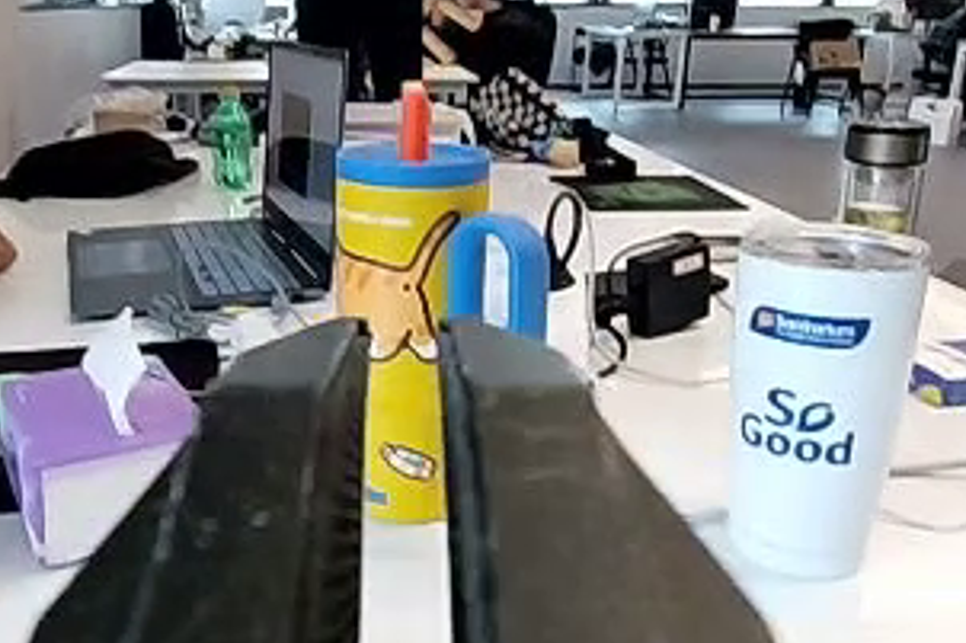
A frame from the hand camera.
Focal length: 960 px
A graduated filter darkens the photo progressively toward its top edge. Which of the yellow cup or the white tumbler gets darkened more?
the yellow cup
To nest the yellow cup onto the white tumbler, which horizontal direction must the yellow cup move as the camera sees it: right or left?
right
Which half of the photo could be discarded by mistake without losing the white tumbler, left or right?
left
